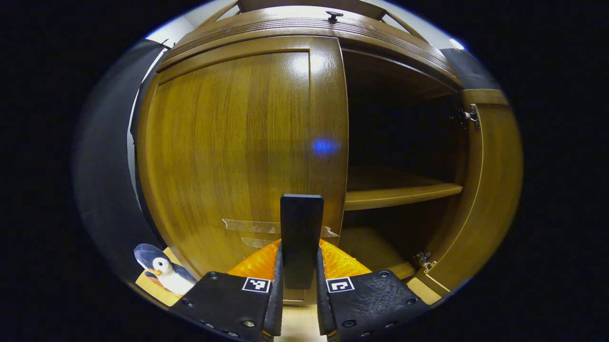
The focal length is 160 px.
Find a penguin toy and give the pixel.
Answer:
(164, 271)

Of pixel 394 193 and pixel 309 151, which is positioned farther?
pixel 394 193

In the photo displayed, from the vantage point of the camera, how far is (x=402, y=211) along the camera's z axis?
0.376 meters

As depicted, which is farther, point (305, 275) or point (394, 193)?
point (394, 193)

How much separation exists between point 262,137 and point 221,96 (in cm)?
6.9

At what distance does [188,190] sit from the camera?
0.136 meters

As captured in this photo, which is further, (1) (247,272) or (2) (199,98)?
(2) (199,98)

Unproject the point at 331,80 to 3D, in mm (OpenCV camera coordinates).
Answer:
(27, -101, 121)

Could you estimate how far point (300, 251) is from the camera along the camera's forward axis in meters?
0.112

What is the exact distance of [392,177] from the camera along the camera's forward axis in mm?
243

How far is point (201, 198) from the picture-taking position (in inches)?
5.46

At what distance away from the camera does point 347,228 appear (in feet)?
1.738

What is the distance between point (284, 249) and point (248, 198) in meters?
0.066

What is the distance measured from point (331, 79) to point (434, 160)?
295 mm

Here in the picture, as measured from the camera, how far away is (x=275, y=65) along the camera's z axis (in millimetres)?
115

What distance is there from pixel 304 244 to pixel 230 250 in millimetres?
113

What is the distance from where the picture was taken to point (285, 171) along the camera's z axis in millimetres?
137

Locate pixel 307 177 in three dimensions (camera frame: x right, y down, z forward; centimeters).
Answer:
(0.4, 0.5, 13.9)
